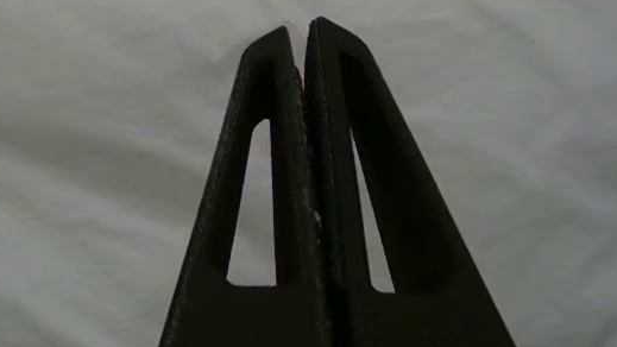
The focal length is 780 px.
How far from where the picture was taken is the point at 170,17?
44.5cm

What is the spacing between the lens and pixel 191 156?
450 millimetres

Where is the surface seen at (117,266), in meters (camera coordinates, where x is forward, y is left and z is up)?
(0.460, 0.113, -0.055)

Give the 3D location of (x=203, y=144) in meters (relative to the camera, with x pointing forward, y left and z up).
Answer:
(0.450, 0.061, 0.018)

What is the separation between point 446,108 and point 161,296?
0.639 ft

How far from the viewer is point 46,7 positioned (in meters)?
0.447

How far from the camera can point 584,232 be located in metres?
0.437

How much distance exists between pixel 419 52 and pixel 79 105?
200 mm

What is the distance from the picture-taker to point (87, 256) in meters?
0.462

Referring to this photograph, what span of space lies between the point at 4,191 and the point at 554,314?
0.327 meters

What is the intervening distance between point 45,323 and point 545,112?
1.007 feet

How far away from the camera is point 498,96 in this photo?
0.434m

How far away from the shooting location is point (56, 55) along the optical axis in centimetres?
44.5

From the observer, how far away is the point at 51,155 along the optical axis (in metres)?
0.464

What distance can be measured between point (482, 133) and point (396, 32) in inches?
2.88

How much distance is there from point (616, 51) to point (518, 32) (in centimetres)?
5.1

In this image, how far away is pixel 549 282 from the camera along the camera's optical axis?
43.7 cm

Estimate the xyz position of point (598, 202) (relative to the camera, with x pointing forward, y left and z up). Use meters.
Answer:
(0.436, -0.155, -0.014)
